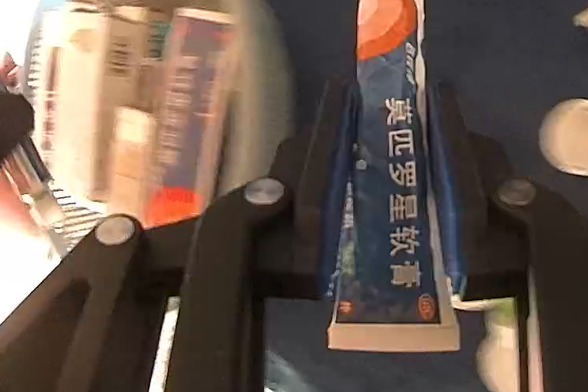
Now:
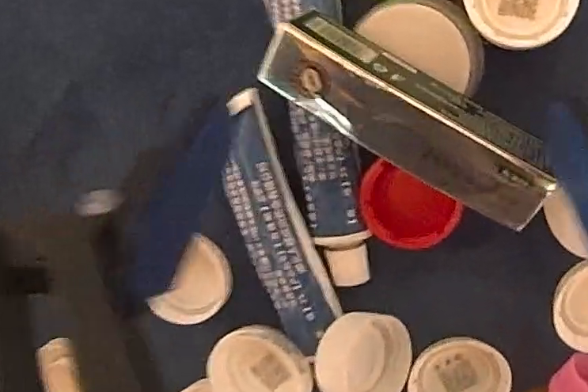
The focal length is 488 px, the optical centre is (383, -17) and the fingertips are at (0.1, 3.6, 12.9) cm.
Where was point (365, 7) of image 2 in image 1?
out of view
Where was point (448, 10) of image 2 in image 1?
out of view
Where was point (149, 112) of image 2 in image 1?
[535, 18]
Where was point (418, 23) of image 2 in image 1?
out of view
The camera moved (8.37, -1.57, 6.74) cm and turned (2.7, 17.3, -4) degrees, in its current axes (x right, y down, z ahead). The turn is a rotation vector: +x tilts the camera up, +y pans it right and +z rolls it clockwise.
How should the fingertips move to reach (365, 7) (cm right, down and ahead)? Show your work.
Same point in image 1: out of view, so can't triangulate
Depth ≈ 15.4 cm
Right of the camera = (x − centre x) × depth / focal length = (365 − 383) × 15.4 / 488 = -0.6 cm
Down from the camera = (y − centre y) × depth / focal length = (7 − (-17)) × 15.4 / 488 = 0.8 cm
From the fingertips = (right, down, depth) − fingertips = (-0.6, 0.8, 15.4) − (0.1, 3.6, 12.9) = (-0.7, -2.8, 2.5) cm
Between the fingers? no
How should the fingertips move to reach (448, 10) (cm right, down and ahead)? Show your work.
Same point in image 1: out of view, so can't triangulate
Depth ≈ 13.6 cm
Right of the camera = (x − centre x) × depth / focal length = (448 − 383) × 13.6 / 488 = 1.8 cm
Down from the camera = (y − centre y) × depth / focal length = (10 − (-17)) × 13.6 / 488 = 0.8 cm
From the fingertips = (right, down, depth) − fingertips = (1.8, 0.8, 13.6) − (0.1, 3.6, 12.9) = (1.7, -2.8, 0.7) cm
Between the fingers? no
